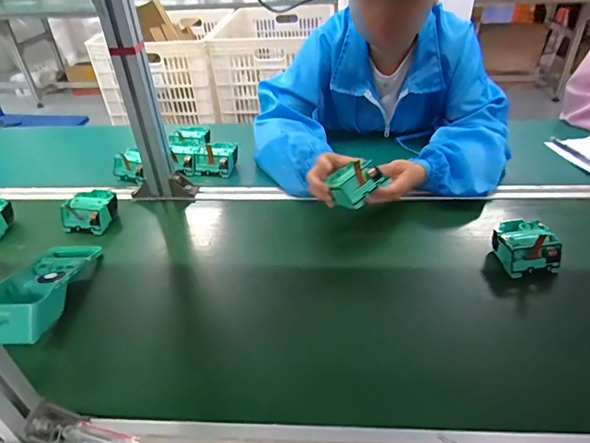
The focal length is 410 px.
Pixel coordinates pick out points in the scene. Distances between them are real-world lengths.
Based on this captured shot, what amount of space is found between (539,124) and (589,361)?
0.50 metres

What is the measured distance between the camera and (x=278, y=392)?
656mm

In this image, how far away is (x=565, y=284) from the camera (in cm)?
59.9

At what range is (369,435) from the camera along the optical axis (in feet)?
1.31

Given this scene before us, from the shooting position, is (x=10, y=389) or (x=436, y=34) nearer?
(x=10, y=389)

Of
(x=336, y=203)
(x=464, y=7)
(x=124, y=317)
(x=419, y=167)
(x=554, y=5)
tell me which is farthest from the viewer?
(x=554, y=5)

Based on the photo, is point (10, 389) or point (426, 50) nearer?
point (10, 389)

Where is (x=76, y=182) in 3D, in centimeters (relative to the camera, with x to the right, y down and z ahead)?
(-86.3, -15.4, 160.5)

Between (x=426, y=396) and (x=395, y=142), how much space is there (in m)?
0.51

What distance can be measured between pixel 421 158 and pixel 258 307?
1.228 feet

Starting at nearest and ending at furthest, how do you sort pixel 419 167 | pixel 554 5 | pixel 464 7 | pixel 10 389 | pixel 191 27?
1. pixel 10 389
2. pixel 419 167
3. pixel 464 7
4. pixel 191 27
5. pixel 554 5

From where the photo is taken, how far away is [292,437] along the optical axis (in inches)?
15.66

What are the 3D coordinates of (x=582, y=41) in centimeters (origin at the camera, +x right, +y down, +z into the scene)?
(146.7, -92.0, 208.0)

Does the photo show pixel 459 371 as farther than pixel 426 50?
No

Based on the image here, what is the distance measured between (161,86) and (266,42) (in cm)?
42.6

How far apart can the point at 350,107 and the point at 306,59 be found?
13.3 centimetres

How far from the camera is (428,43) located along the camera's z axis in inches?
30.20

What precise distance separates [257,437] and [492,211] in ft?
1.74

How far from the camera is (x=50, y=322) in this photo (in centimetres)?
51.0

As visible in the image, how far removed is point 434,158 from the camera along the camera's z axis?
0.69 meters

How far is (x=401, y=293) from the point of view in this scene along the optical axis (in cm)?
59.1

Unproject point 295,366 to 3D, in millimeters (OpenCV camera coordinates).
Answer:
(0, 235, 660)

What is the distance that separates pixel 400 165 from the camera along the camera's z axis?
2.171ft
